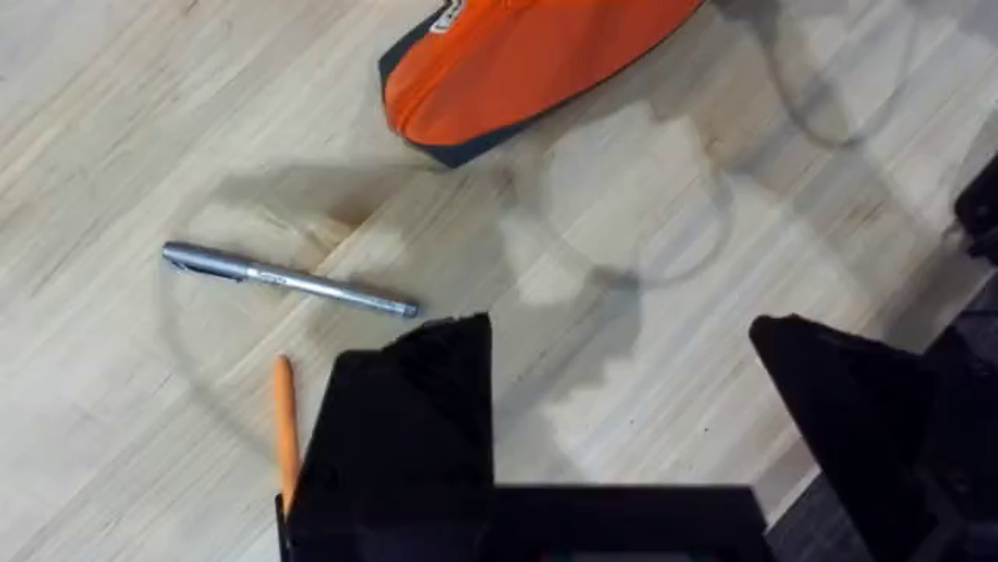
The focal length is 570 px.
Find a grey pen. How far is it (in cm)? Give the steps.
Position in the image: (195, 258)
Endpoints: (163, 251), (418, 311)
Apparent span = √((418 − 163)² + (311 − 251)²) = 262 px
Physical span ≈ 14.2 cm
Depth = focal length × physical span ÷ apparent span = 570 × 14.2 ÷ 262 = 30.9 cm
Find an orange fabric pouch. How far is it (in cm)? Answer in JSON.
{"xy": [501, 56], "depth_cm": 26.5}
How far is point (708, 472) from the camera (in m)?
0.40
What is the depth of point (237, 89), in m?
0.32
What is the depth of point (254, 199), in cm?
32.4
